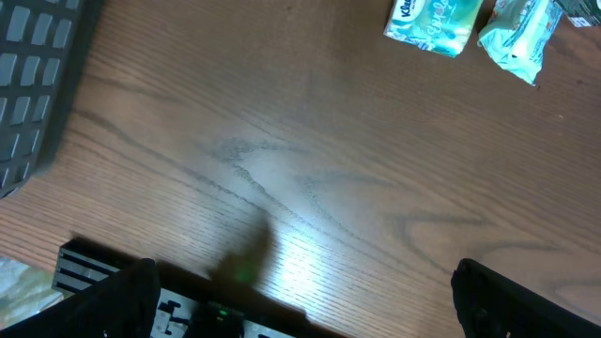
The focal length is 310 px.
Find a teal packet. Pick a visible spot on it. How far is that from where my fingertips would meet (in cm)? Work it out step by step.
Where the fingertips would meet: pixel (298, 277), depth ≈ 9.5 cm
Teal packet: pixel (516, 33), depth ≈ 25.6 cm
Ahead = object depth − fingertip depth = 25.6 − 9.5 = 16.1 cm
Right of the fingertips ≈ 18.4 cm
Down from the fingertips ≈ -15.0 cm
Straight-line distance = √(ahead² + right² + down²) = √(16.1² + 18.4² + (-15.0)²) = 28.7 cm
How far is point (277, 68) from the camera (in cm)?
31.3
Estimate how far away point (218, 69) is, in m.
0.32
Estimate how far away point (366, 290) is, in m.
0.36
